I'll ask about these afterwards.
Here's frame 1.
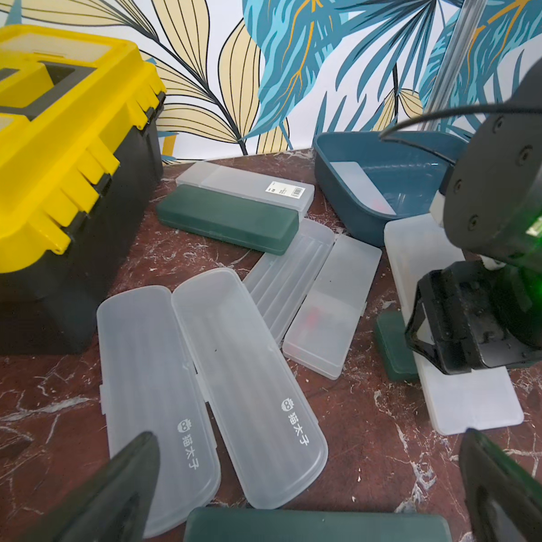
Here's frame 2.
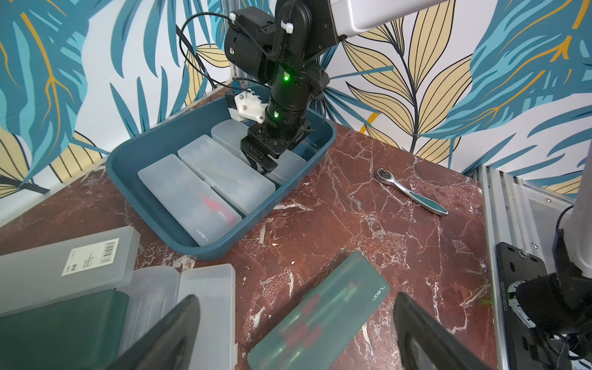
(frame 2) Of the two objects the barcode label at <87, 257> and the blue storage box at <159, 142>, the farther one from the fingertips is the blue storage box.
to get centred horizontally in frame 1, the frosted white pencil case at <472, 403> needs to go left.
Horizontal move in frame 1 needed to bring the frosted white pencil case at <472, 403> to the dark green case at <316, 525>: left.
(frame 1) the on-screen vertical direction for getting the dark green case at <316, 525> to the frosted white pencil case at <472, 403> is up
